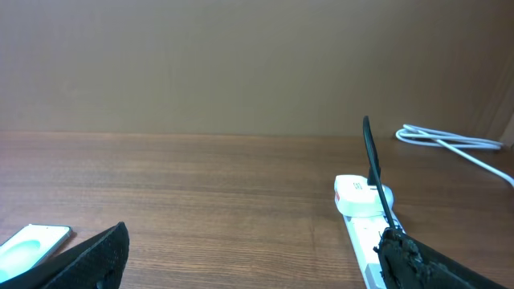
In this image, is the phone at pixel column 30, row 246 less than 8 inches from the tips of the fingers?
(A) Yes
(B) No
B
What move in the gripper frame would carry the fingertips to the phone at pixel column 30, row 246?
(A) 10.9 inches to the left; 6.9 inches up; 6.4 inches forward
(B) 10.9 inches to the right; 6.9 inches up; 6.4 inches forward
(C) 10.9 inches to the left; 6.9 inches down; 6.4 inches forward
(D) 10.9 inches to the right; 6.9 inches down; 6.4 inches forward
C
